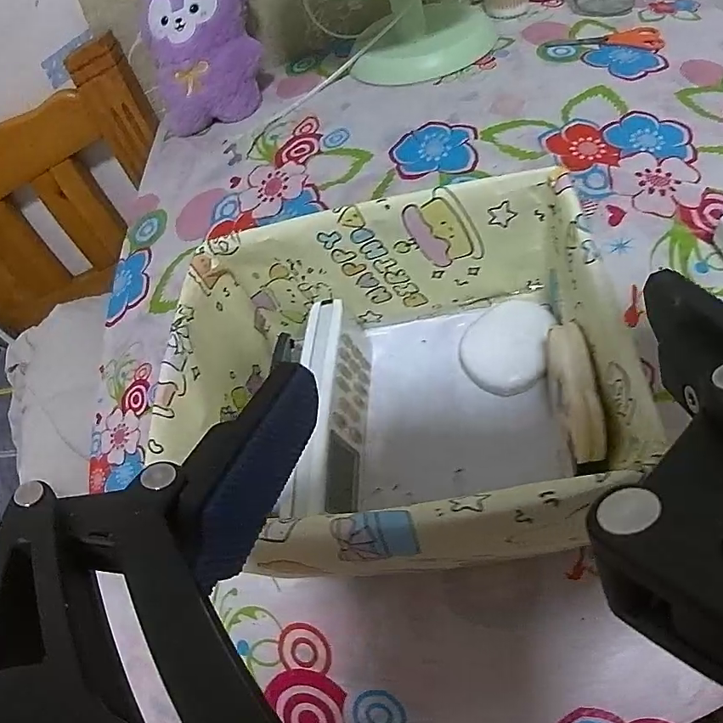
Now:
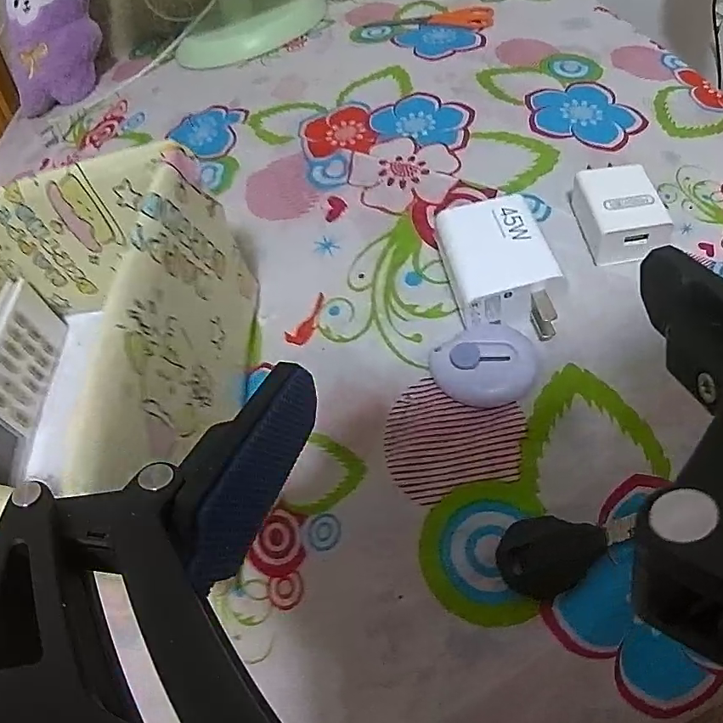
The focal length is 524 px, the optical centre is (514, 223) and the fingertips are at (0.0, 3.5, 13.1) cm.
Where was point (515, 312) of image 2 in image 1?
out of view
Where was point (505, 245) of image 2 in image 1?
out of view
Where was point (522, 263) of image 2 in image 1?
out of view
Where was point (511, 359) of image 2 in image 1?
out of view
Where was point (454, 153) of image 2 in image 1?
[690, 165]
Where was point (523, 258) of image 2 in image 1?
out of view
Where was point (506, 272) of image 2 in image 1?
out of view
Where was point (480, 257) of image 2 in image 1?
out of view
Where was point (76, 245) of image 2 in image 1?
[421, 262]
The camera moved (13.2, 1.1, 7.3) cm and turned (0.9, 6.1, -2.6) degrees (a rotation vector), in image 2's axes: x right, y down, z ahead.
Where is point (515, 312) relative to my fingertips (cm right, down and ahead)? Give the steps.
Match in image 1: out of view, so can't triangulate
Depth by eye ~ 22.6 cm
Right of the camera = (x - centre x) * depth / focal length = (515 - 514) * 22.6 / 524 = 0.0 cm
Down from the camera = (y - centre y) * depth / focal length = (312 - 223) * 22.6 / 524 = 3.8 cm
From the fingertips = (right, down, depth) - fingertips = (0.0, 3.8, 22.6) - (0.0, 3.5, 13.1) = (0.0, 0.3, 9.5) cm
Between the fingers? no
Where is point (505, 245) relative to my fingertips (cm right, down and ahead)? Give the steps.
Match in image 1: out of view, so can't triangulate
Depth by eye ~ 23.2 cm
Right of the camera = (x - centre x) * depth / focal length = (505 - 514) * 23.2 / 524 = -0.4 cm
Down from the camera = (y - centre y) * depth / focal length = (245 - 223) * 23.2 / 524 = 1.0 cm
From the fingertips = (right, down, depth) - fingertips = (-0.4, 1.0, 23.2) - (0.0, 3.5, 13.1) = (-0.4, -2.5, 10.1) cm
Between the fingers? no
